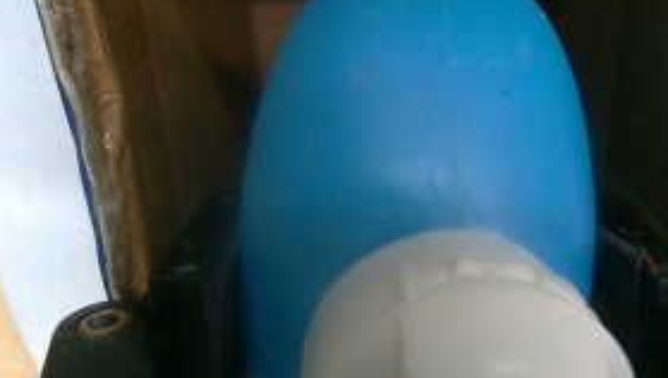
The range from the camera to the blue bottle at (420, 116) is 7.2 centimetres.
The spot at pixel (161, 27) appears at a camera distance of 10.3 centimetres.
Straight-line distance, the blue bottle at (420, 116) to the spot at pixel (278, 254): 2.9 centimetres.
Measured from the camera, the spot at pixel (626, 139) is 8.3 centimetres away.
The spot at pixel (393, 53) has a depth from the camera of 7.5 centimetres.
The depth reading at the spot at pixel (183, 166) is 9.0 centimetres.
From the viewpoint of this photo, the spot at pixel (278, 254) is 7.7 centimetres away.
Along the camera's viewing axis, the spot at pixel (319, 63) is 7.7 centimetres out.
